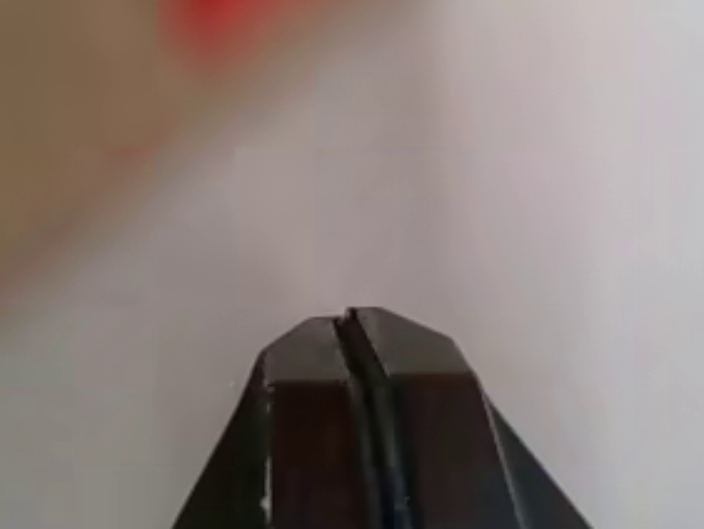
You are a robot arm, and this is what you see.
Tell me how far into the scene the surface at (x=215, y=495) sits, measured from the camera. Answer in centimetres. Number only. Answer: 7.0
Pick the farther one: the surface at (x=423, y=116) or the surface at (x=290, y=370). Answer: surface at (x=423, y=116)
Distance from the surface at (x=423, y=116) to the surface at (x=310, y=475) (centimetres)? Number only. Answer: 5.4
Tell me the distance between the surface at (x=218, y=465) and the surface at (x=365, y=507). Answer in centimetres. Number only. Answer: 1.3
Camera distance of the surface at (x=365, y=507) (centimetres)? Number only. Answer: 6.6
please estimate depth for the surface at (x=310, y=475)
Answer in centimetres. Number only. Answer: 6.8
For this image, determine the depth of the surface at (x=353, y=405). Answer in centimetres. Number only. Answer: 7.2
